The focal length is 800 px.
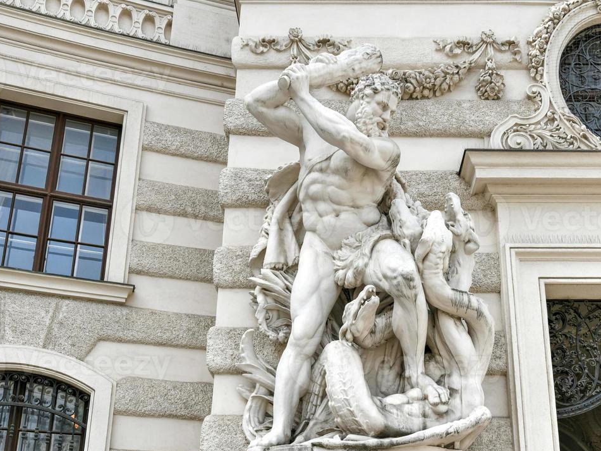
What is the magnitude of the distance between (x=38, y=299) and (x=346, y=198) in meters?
3.64

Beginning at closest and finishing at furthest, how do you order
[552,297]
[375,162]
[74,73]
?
1. [375,162]
2. [552,297]
3. [74,73]

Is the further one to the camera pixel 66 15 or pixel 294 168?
pixel 66 15

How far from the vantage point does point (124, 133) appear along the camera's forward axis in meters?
9.23

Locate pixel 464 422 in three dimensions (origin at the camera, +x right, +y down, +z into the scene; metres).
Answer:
(1.18, 1.43, 5.72)

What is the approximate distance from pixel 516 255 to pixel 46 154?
17.5 ft

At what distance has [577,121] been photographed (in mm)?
7774

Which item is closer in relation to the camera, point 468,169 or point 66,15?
point 468,169

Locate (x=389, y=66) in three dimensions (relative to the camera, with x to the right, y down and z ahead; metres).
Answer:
(0.92, -1.64, 8.23)

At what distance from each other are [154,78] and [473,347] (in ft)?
17.4

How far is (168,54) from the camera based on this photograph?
9.63m

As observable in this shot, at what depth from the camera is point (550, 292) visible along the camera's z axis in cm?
734

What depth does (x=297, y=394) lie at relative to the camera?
243 inches

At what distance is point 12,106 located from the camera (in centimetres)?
927

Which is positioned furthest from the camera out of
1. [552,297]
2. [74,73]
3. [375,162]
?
[74,73]

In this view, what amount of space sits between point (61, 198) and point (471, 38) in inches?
188

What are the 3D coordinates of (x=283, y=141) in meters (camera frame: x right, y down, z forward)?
(-0.16, -0.82, 7.90)

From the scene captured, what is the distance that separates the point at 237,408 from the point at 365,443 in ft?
5.34

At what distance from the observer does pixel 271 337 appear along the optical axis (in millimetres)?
6747

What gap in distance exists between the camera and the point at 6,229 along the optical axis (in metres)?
8.77

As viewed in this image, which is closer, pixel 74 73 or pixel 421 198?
pixel 421 198

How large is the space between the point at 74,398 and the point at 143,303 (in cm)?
116

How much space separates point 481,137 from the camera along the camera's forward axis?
788 cm
